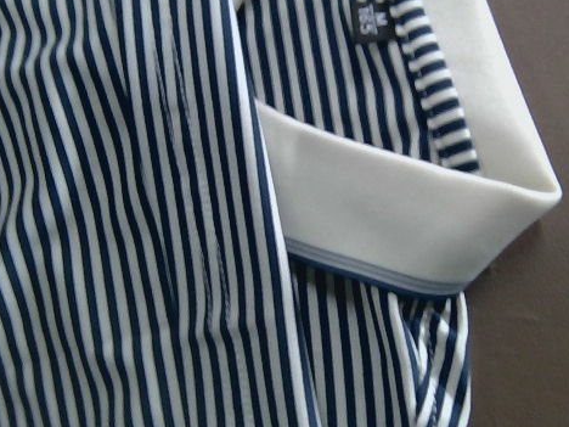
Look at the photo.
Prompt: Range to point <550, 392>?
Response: 165 mm

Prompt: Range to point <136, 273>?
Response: 189 mm

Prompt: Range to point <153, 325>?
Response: 184 mm

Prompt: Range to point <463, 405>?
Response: 163 mm

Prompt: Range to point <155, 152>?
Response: 190 mm

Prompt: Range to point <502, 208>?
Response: 160 mm

